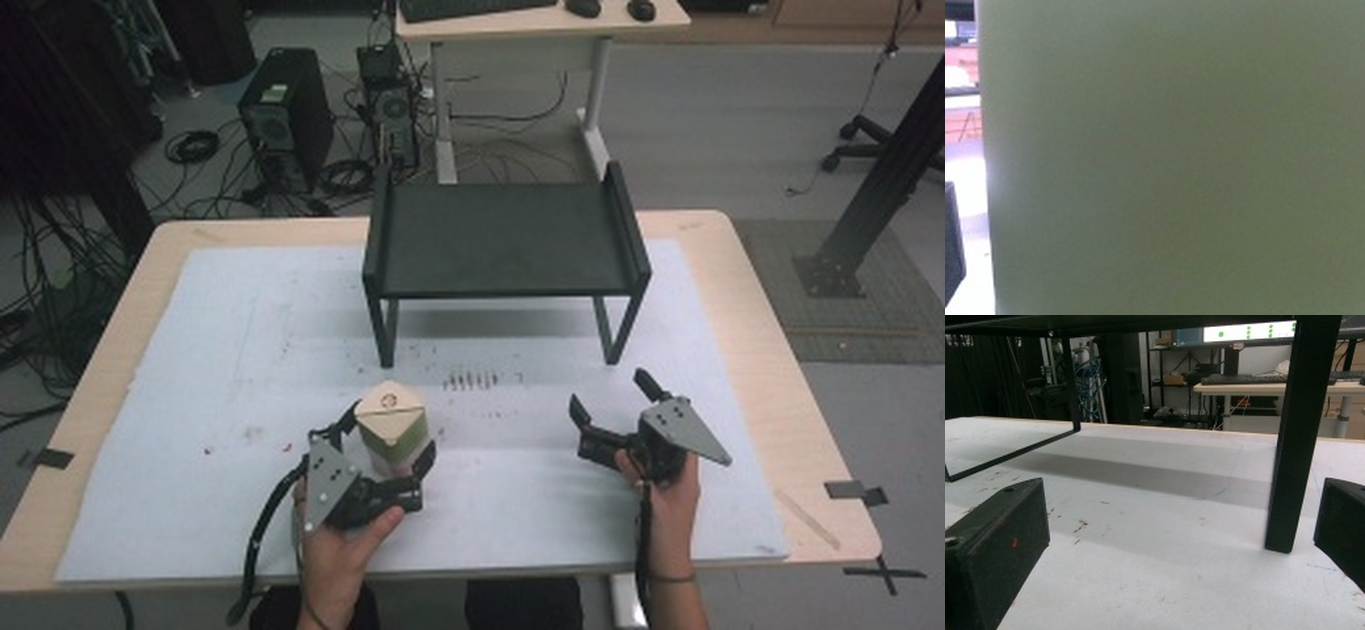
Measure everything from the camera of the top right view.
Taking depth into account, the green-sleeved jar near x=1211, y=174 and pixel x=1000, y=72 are 1.0in apart.
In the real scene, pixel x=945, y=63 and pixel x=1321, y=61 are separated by 73.6in, point to point.
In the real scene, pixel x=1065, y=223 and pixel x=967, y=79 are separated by 64.9in, point to point.
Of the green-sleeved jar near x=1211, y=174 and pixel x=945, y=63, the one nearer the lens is the green-sleeved jar near x=1211, y=174.
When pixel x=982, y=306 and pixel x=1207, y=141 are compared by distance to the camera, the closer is pixel x=1207, y=141.
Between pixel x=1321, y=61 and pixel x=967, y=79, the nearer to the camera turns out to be pixel x=1321, y=61.
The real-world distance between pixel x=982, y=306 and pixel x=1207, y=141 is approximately 6.9in.
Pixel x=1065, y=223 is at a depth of 1.9in.
